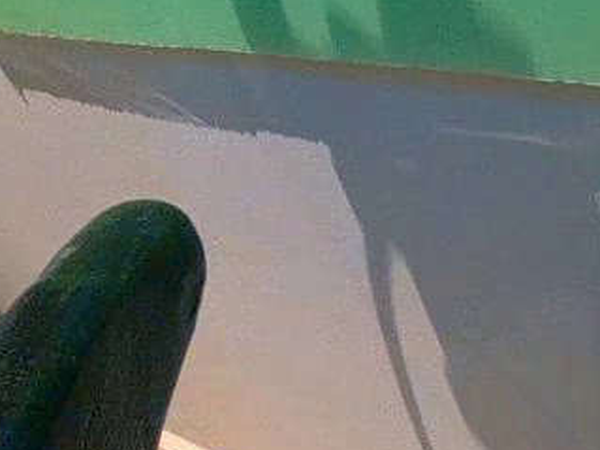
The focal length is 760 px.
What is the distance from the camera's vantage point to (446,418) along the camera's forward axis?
1.364 ft

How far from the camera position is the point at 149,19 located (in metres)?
0.274

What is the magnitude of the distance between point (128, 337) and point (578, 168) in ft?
0.577

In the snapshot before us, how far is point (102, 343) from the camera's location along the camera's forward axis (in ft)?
0.242

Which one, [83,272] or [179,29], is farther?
[179,29]

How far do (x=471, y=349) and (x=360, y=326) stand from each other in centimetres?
6.6

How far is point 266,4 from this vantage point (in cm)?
23.1

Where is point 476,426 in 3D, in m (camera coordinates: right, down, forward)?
(0.094, 0.107, 0.400)

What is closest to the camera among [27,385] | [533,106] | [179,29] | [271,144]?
[27,385]

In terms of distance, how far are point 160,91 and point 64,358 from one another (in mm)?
270

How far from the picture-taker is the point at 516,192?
9.66 inches

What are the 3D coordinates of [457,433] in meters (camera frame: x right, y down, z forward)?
(0.089, 0.117, 0.423)

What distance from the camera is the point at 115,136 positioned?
0.384m

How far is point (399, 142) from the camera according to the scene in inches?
10.29

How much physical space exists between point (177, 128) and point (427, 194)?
0.416 ft

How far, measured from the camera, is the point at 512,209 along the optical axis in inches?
9.97

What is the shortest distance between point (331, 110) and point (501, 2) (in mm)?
98

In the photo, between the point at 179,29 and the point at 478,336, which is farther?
the point at 478,336

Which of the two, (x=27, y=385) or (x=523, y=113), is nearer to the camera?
(x=27, y=385)

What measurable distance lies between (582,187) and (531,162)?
17 millimetres

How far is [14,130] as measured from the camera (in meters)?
0.446

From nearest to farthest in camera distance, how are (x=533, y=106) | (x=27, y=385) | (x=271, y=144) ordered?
(x=27, y=385) < (x=533, y=106) < (x=271, y=144)

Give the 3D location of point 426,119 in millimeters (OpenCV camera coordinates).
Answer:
(41, -34, 244)
